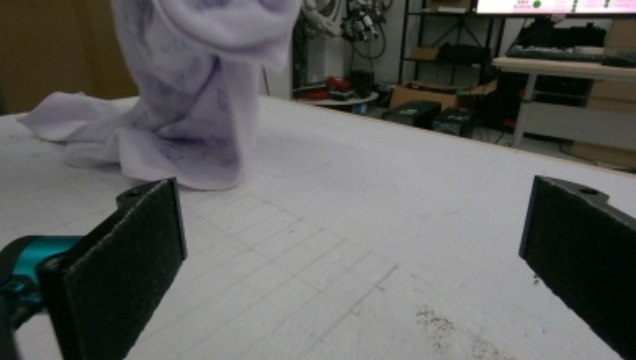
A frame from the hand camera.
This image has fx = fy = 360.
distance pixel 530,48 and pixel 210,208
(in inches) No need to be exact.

63 in

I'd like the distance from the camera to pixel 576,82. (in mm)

1865 mm

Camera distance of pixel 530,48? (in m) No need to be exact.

1.44 m

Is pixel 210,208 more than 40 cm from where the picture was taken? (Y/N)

N

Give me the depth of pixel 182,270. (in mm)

200 mm

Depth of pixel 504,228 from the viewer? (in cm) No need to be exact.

25 cm

